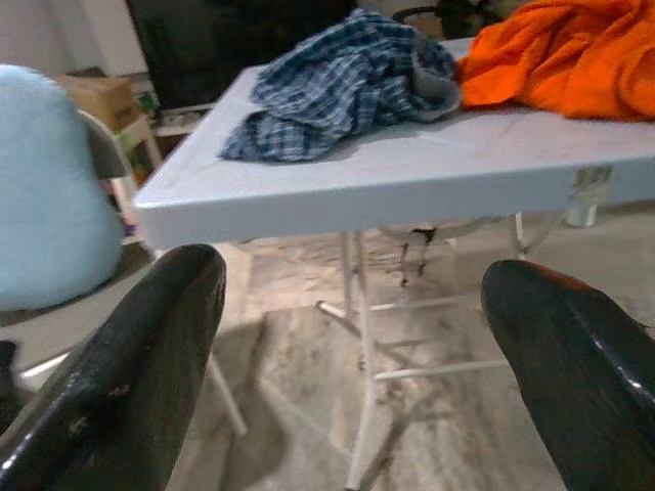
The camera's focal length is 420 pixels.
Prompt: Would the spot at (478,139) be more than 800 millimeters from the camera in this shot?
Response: no

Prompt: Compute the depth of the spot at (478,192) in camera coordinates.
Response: approximately 340 millimeters

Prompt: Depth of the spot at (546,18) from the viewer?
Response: approximately 442 millimeters

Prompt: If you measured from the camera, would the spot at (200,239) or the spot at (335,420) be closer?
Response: the spot at (200,239)

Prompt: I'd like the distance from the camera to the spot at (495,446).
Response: approximately 890 millimeters

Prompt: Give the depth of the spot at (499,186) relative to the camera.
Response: approximately 338 millimeters

